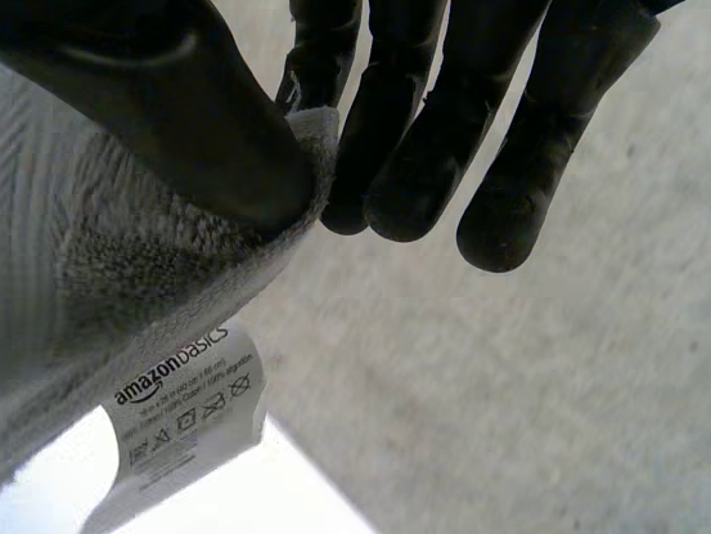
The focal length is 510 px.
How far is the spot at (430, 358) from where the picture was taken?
689 mm
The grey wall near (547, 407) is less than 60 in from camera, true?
yes
